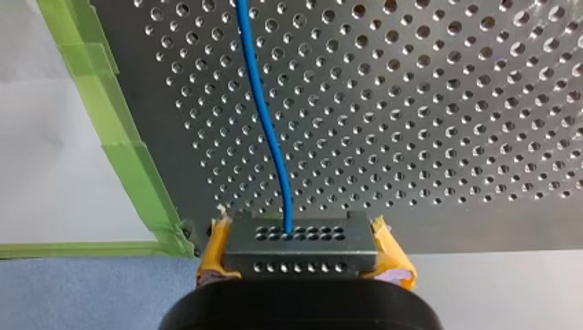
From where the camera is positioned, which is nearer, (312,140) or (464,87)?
(464,87)

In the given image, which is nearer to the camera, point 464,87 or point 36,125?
point 464,87

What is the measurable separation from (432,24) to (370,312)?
0.247 m

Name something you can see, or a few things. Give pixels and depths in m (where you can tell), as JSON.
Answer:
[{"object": "grey perforated connector", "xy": [300, 244], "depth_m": 0.115}, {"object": "blue cable", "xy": [266, 116]}]

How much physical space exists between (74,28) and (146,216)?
19.8cm

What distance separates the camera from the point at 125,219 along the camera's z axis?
44.8 centimetres

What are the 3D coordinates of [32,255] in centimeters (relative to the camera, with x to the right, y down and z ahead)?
(-32.6, 9.8, 51.9)

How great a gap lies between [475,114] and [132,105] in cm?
27.3

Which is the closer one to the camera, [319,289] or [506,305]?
[319,289]

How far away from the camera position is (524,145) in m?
0.320

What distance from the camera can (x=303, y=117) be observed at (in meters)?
0.332

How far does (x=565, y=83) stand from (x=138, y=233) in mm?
419

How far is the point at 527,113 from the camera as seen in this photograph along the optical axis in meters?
0.307

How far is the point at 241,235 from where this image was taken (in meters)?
0.120

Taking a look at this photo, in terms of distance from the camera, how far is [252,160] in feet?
1.201

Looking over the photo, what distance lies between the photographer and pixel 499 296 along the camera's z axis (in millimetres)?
436

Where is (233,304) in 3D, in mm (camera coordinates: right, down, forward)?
(-12, 24, 79)

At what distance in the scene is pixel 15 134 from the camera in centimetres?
39.6
